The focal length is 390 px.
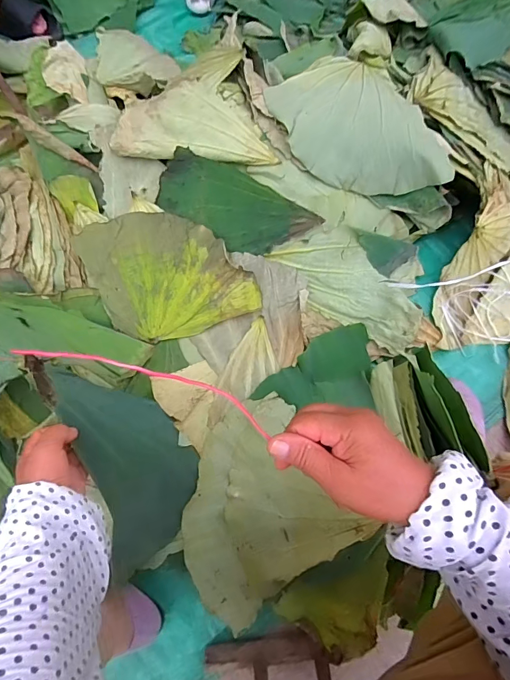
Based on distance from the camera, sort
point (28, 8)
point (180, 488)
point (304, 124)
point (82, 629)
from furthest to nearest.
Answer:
point (28, 8) > point (304, 124) > point (180, 488) > point (82, 629)

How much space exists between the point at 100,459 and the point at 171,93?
0.697 metres

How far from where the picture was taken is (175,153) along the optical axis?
0.742 metres

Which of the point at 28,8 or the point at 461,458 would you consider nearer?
the point at 461,458

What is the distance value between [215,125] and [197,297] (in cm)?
33.0

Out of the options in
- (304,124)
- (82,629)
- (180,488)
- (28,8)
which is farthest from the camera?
(28,8)

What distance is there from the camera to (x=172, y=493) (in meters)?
0.628

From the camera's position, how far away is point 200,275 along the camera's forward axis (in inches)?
32.67

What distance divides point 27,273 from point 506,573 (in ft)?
2.837

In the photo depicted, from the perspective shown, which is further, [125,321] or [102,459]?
[125,321]

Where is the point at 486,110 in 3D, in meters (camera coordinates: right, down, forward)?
(0.581, -0.576, 0.980)

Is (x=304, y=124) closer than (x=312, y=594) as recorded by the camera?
No

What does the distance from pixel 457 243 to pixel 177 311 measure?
68.6cm

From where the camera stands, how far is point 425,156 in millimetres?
774

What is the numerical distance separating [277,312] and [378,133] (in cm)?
40.6

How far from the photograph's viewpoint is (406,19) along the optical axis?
40.02 inches

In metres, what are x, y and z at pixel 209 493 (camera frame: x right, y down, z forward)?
(-0.080, 0.269, 0.686)

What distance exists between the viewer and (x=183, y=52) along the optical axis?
3.739 feet

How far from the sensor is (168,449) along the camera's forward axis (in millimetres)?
613

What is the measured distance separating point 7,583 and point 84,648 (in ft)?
0.296

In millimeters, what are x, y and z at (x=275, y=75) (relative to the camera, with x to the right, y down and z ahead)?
(47, -593, 878)

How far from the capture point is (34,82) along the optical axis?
82.1 cm

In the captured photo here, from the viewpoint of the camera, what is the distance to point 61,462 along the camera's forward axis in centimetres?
44.1
